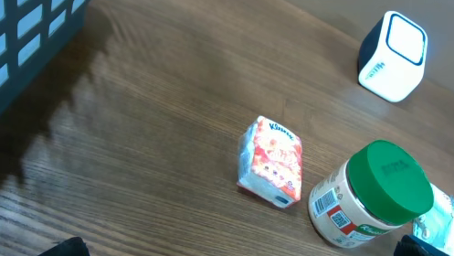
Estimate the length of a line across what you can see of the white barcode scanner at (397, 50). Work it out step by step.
Real span: about 13.7 cm
Endpoints: (373, 92), (414, 23)
Span in pixels = sqrt((414 - 373)^2 + (92 - 23)^2) = 80 px
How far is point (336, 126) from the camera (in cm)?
38.6
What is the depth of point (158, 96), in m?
0.289
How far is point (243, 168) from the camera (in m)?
0.257
